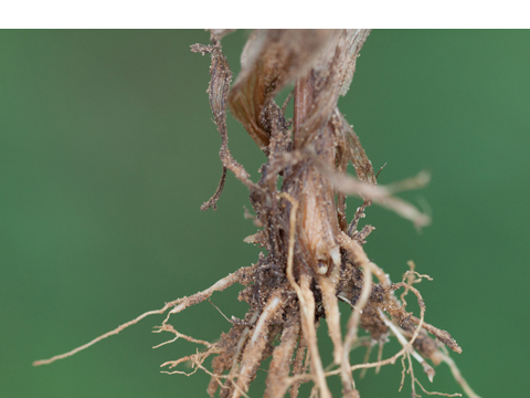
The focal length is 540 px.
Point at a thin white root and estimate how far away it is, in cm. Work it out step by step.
Pixel: (158, 312)
Endpoints: (34, 365), (244, 274)
Size in the image = √((244 - 34)² + (365 - 274)²) = 229 px
Physical size ≈ 3.4 cm
Depth = focal length · physical size / size in the image = 540 · 3.4 / 229 = 8.0 cm
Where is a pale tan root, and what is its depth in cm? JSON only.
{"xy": [346, 351], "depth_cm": 6.7}
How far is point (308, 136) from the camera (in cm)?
6.7
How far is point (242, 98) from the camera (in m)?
0.07
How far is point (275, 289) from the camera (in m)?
0.07
